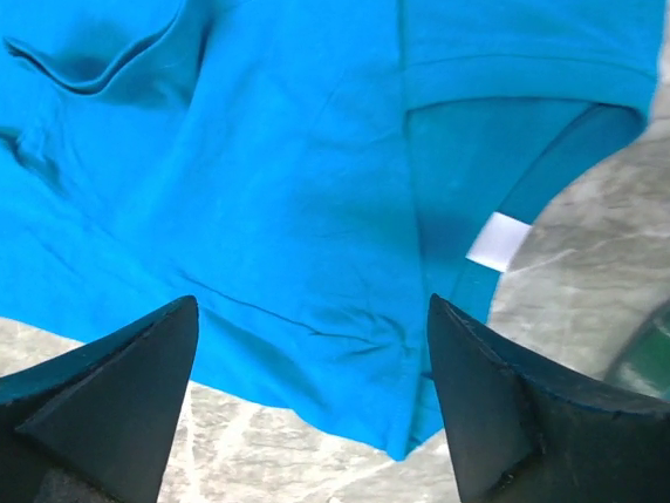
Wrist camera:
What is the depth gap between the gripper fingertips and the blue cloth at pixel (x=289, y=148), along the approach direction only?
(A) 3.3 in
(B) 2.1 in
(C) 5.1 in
(A) 3.3 in
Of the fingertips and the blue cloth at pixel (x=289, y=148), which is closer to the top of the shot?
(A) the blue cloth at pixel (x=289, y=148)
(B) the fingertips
(A) the blue cloth at pixel (x=289, y=148)
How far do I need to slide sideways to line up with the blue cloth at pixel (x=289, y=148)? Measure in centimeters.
left by 1.2 cm
